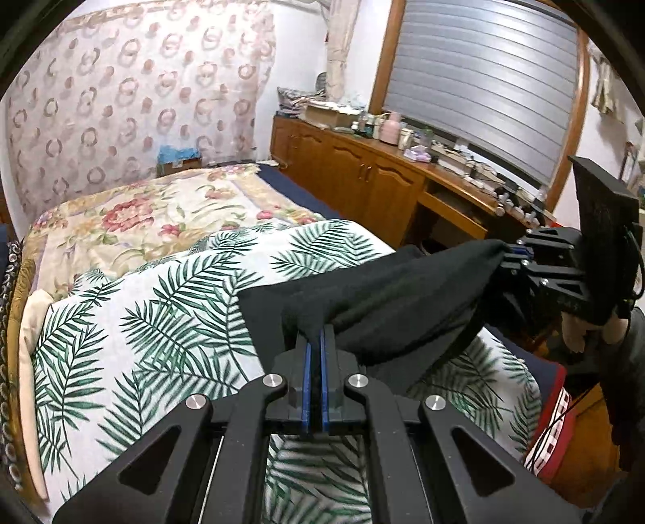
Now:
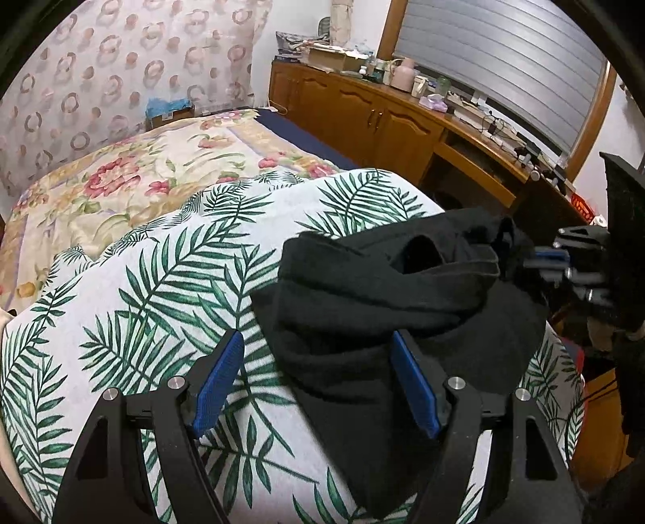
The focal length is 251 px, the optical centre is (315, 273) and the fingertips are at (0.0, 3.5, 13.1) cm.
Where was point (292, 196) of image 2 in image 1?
[270, 239]
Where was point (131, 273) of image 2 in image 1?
[161, 279]
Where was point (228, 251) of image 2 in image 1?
[226, 271]
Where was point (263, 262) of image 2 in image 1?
[247, 278]
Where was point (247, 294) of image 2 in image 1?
[235, 295]
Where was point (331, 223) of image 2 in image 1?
[295, 258]
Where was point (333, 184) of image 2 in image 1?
[301, 231]
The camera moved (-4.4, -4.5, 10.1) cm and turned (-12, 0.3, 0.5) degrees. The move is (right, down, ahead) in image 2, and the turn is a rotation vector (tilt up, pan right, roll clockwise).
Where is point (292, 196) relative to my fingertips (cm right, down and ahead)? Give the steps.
Match in image 1: (270, 239)
Lens distortion: small
With the camera's turn undone = (270, 239) rotated by (12, -0.3, -0.5) degrees = (266, 183)
Disparity in x = 266 − 292 = -26 px
Pixels from centre = 266 − 315 = -49 px
Depth = (focal length × move right − pixels from centre × move ahead) / disparity = (251 × (-4.4) − (-49) × 10.1) / (-26) = (-1104.4 − (-494.9)) / (-26) = -609.5 / (-26) = 23.4 cm
Right of the camera ≈ -2.3 cm
Down from the camera ≈ -7.4 cm
From the fingertips = (right, down, depth) − fingertips = (-2.3, -7.4, 23.4) − (0.0, 3.5, 13.1) = (-2.3, -10.9, 10.3) cm
Between the fingers? no
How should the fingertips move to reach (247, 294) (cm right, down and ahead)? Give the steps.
Match in image 1: (235, 295)
Lens distortion: small
With the camera's turn undone = (235, 295) rotated by (12, -0.3, -0.5) degrees = (233, 243)
Disparity in y = 243 − 294 = -51 px
Pixels from centre = 243 − 273 = -30 px
Depth = (focal length × move down − pixels from centre × move ahead) / disparity = (251 × (-4.5) − (-30) × 10.1) / (-51) = (-1129.5 − (-303)) / (-51) = -826.5 / (-51) = 16.2 cm
Right of the camera ≈ -4.6 cm
Down from the camera ≈ 1.4 cm
From the fingertips = (right, down, depth) − fingertips = (-4.6, 1.4, 16.2) − (0.0, 3.5, 13.1) = (-4.6, -2.1, 3.1) cm
Between the fingers? no
